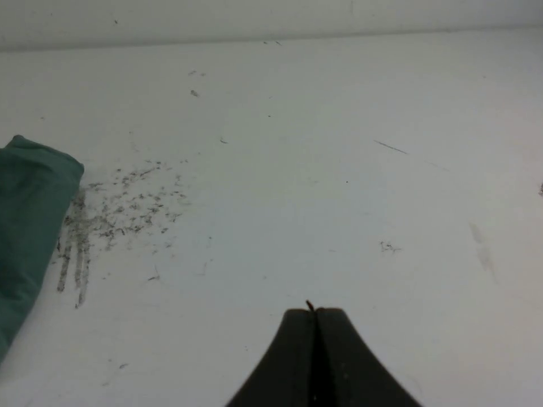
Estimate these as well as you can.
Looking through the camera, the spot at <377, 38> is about 29.5 inches away.
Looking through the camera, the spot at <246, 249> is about 14.4 inches away.
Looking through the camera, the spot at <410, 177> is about 17.0 inches away.
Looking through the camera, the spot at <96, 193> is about 17.4 inches away.
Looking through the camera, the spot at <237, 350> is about 11.5 inches away.
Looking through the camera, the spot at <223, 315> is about 12.4 inches away.
